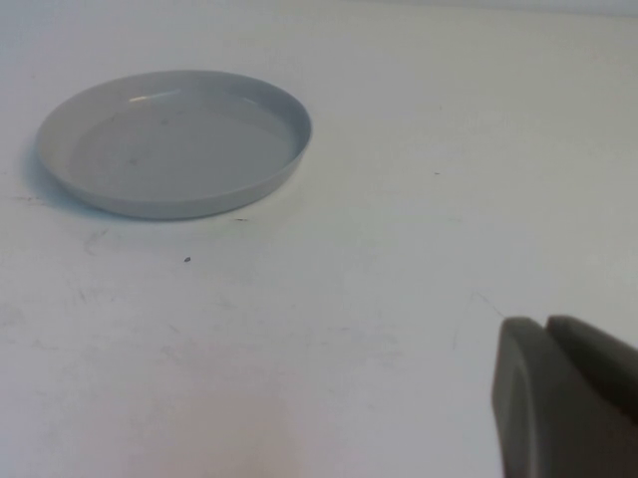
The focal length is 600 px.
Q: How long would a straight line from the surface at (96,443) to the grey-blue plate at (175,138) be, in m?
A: approx 0.220 m
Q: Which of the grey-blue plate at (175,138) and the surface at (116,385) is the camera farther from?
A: My answer is the grey-blue plate at (175,138).
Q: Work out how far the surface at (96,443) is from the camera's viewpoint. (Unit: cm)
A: Maybe 23.2 cm.
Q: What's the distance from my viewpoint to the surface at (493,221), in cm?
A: It's 34.7 cm away.
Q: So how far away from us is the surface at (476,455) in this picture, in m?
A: About 0.235 m from the camera.
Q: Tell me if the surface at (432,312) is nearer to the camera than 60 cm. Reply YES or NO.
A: YES
